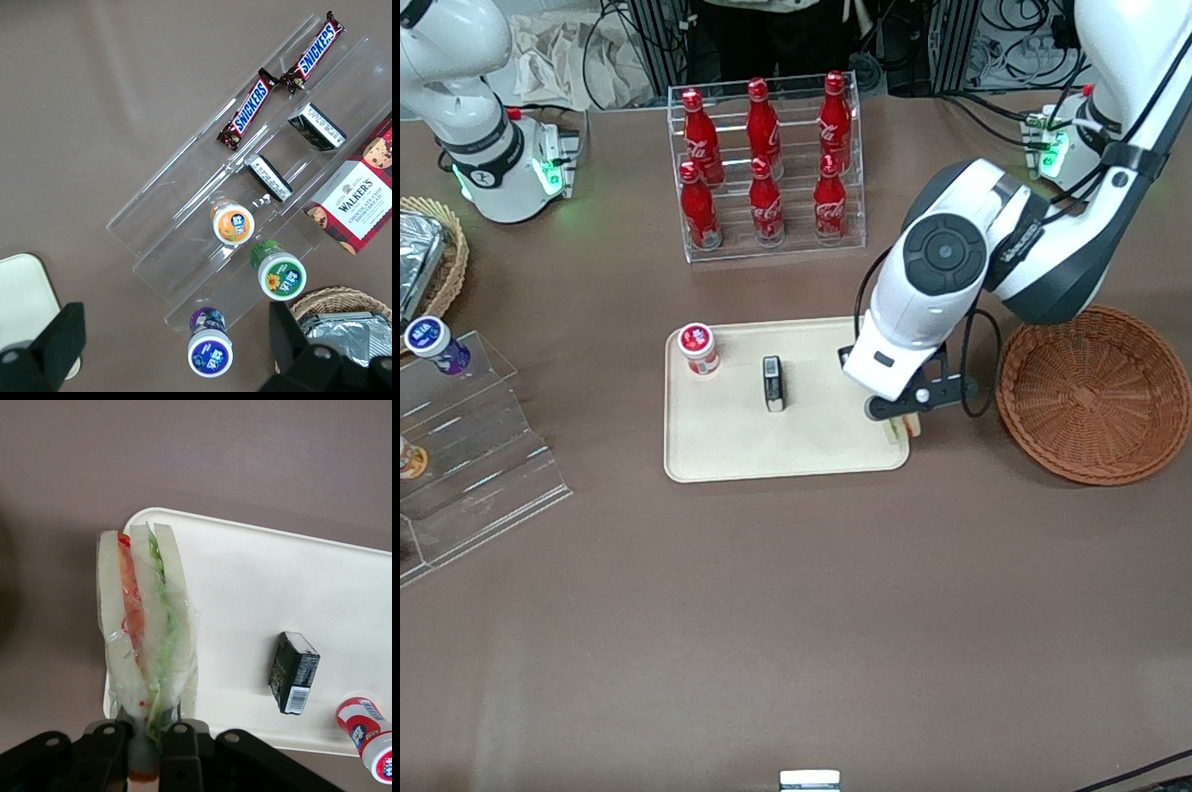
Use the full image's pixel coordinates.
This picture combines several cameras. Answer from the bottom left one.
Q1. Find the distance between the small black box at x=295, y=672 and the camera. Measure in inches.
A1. About 12.8 in.

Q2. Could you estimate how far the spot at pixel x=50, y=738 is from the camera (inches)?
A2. Looks like 4.2 in.

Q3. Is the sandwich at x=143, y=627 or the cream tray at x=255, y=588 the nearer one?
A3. The sandwich sits closer.

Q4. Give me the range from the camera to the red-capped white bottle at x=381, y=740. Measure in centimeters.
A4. Its depth is about 33.6 cm.

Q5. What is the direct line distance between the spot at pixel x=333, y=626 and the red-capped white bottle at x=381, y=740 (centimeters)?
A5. About 12.9 cm apart.

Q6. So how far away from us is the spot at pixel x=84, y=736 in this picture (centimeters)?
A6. 11.4 cm or so.

